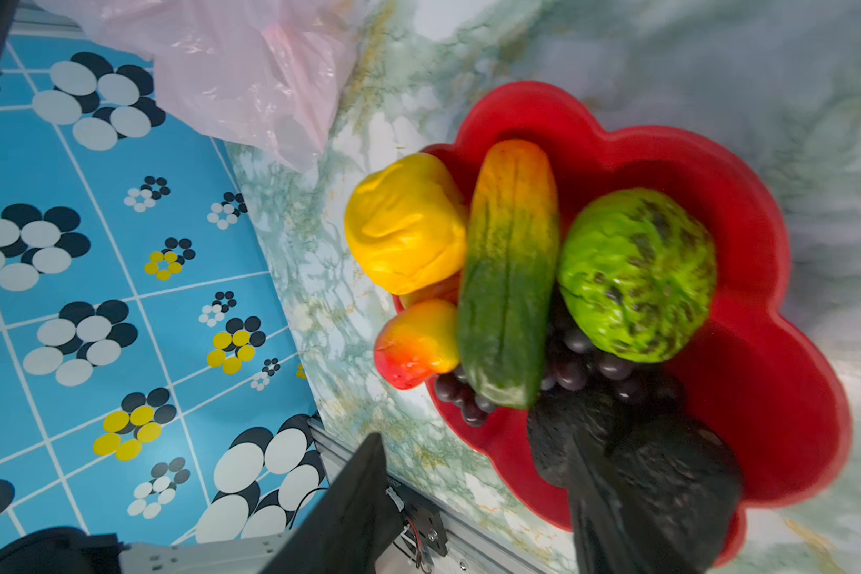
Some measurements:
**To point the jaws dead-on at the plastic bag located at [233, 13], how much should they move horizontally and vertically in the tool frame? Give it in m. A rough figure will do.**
Left: 0.18 m, then up: 0.12 m

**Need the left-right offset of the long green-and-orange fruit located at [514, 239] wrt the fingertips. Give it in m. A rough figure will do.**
Right: 0.02 m

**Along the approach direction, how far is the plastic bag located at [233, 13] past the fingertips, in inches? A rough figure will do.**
10 in

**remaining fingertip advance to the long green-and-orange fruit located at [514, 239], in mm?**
89 mm

